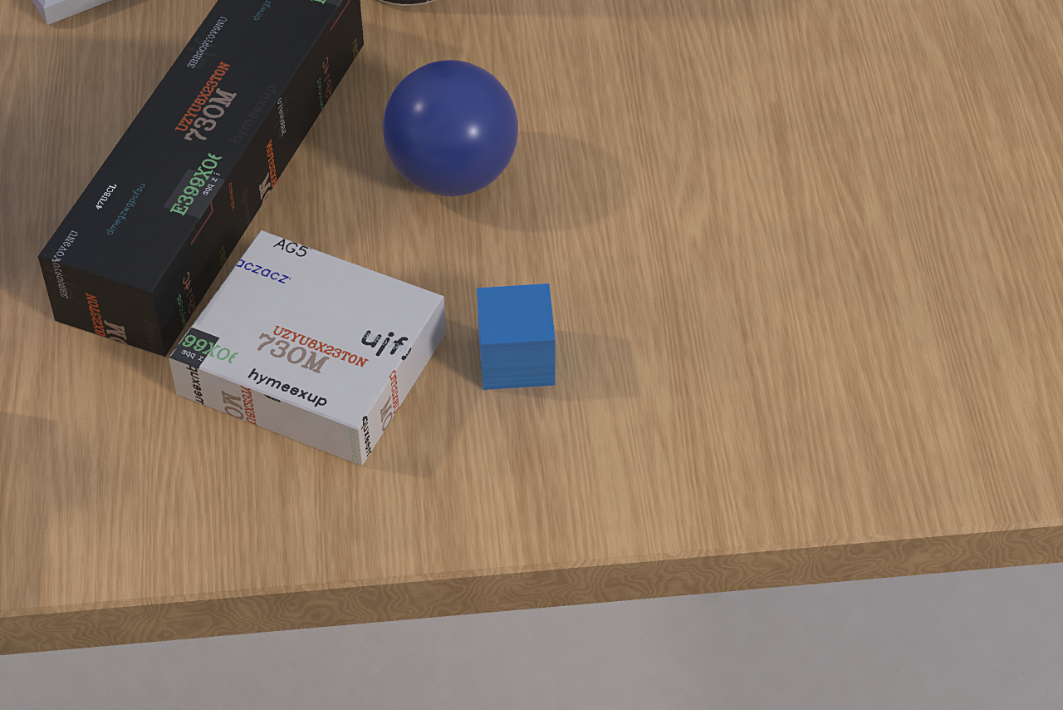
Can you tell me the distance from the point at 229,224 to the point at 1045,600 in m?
1.194

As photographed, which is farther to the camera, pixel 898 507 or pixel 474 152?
pixel 474 152

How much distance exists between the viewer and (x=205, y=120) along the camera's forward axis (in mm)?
949

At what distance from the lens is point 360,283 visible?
91.6 centimetres

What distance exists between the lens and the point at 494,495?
0.882 m

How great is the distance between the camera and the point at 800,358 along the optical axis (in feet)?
3.026

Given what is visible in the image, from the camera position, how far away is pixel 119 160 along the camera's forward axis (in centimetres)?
93.6

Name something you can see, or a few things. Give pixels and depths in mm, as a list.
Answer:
- ball (450, 128): 935 mm

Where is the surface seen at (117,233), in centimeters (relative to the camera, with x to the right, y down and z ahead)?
(-16.4, -4.8, 91.1)

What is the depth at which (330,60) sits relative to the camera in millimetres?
1001

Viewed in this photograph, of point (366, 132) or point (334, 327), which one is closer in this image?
point (334, 327)

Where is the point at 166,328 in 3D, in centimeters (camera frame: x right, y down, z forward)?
(-14.5, -1.0, 91.7)

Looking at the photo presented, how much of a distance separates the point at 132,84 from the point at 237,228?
0.354 feet

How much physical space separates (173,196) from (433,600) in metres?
0.196

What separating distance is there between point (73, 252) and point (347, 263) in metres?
0.108

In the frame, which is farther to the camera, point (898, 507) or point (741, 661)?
point (741, 661)

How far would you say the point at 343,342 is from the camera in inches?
35.32

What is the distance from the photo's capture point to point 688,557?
866 millimetres
